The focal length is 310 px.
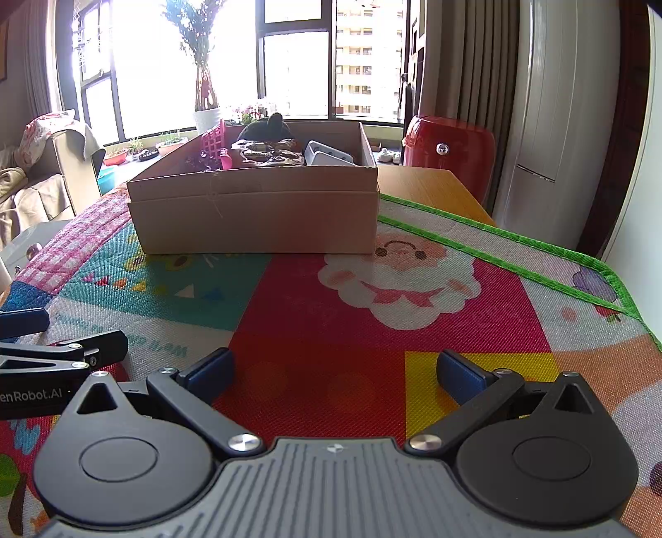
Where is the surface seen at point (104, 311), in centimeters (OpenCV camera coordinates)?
(-16.5, 2.3, 17.4)

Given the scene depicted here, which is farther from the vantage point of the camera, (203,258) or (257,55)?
(257,55)

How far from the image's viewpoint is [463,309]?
0.613 feet

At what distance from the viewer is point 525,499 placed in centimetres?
3.5

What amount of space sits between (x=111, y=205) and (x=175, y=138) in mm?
3137

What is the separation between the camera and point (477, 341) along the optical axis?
0.539 ft

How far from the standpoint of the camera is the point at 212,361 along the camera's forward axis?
111 mm

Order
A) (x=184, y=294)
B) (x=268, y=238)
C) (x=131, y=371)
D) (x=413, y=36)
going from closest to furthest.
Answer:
(x=131, y=371)
(x=184, y=294)
(x=268, y=238)
(x=413, y=36)

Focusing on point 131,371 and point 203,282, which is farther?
point 203,282

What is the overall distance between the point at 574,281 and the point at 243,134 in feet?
1.189

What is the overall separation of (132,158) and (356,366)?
3676 millimetres

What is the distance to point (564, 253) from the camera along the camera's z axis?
0.228 meters

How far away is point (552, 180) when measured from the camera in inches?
28.12

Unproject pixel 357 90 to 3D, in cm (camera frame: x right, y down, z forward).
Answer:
(19.4, -173.6, 245.0)

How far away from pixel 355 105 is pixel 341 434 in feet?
9.726

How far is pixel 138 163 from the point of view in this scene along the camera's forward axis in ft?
8.327

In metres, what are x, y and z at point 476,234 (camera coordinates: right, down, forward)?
(0.129, -0.041, 0.262)

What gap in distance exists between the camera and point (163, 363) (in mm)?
146

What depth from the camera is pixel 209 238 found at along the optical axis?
226mm

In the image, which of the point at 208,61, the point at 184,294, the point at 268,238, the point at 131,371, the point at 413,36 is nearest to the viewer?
the point at 131,371

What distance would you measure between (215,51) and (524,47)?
2655 millimetres

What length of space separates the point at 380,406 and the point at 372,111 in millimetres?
2944

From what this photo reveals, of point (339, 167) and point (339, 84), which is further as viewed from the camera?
point (339, 84)
